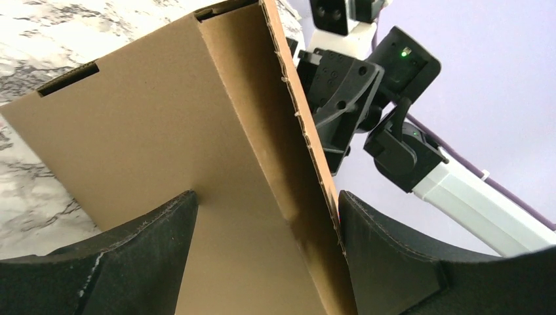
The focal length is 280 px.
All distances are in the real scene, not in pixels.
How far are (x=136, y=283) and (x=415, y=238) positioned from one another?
8.5 cm

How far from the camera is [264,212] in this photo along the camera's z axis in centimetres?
13.9

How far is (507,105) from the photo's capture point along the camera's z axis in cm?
63.5

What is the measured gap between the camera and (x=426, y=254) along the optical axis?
0.219 feet

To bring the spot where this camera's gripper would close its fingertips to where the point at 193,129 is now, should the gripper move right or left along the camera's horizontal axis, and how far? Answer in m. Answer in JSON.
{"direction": "left", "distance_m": 0.033}

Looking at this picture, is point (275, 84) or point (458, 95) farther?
point (458, 95)

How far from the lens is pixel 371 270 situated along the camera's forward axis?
97 mm

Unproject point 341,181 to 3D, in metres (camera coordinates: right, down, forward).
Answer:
(0.172, 0.058, 0.804)

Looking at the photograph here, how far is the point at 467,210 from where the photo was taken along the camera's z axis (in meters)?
0.322

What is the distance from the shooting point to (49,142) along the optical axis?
0.180 meters

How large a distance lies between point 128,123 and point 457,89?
74.7cm

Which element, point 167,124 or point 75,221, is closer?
point 167,124

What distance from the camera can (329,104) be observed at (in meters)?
0.229

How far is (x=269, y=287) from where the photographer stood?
16.5 cm

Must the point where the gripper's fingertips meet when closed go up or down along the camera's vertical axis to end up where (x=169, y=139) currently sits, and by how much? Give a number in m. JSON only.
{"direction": "up", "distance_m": 0.029}

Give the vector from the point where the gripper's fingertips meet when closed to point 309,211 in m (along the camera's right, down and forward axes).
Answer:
(0.022, 0.008, 0.003)

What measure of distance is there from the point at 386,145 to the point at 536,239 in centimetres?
19.2

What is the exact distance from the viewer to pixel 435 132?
69.9 cm

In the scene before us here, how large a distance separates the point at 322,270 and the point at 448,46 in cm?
72.9

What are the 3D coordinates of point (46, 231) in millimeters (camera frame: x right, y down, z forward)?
(-164, 50, 197)

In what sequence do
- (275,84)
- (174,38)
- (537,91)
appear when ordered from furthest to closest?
(537,91)
(275,84)
(174,38)

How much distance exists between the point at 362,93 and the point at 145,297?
200mm

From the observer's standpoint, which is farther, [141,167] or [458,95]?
[458,95]

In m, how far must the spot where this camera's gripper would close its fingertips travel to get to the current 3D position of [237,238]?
0.029

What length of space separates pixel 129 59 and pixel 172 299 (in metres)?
0.103

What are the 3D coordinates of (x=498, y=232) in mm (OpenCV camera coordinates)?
(247, 81, 318)

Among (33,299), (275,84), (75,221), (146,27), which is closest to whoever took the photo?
(33,299)
